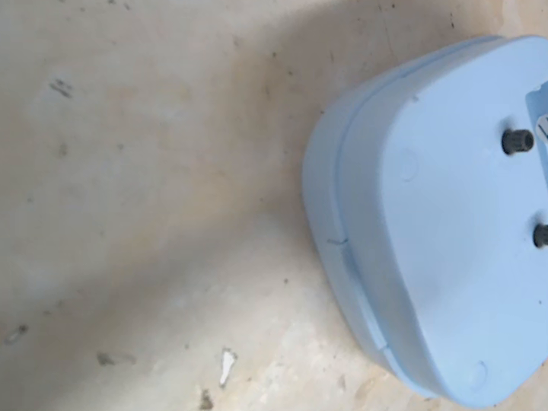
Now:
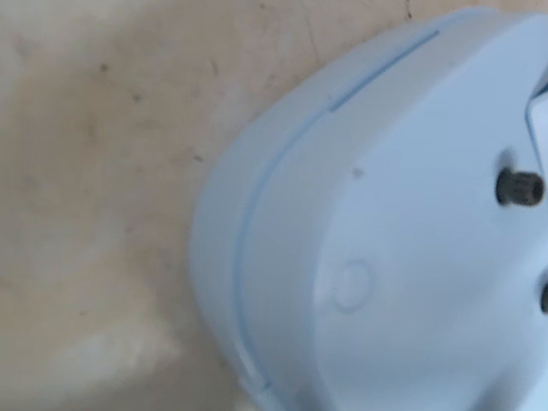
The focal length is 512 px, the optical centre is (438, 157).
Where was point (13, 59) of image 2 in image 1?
[232, 48]
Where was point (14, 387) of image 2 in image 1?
[226, 237]
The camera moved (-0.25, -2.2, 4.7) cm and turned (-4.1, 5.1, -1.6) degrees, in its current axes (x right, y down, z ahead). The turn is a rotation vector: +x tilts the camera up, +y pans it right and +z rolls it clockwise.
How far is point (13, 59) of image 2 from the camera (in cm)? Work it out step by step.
Same point in image 1: (232, 48)
Lens distortion: small, but non-square pixels can throw off triangulation
Depth by eye ≈ 6.7 cm
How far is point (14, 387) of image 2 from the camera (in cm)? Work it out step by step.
Same point in image 1: (226, 237)
Lens distortion: small, but non-square pixels can throw off triangulation
Depth by eye ≈ 7.1 cm
